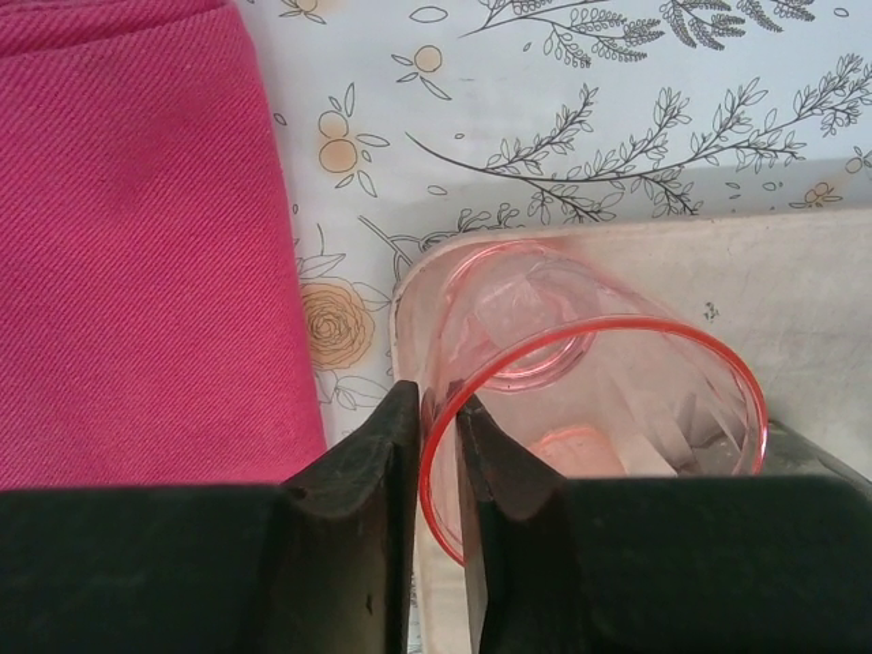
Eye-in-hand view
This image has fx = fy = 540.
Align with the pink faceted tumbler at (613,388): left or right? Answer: Looks like right.
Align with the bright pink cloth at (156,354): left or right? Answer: Looks like left.
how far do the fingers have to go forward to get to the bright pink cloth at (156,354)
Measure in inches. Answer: It's 0.9 in.
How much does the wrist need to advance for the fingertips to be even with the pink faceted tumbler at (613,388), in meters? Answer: 0.040 m in the pointing direction.
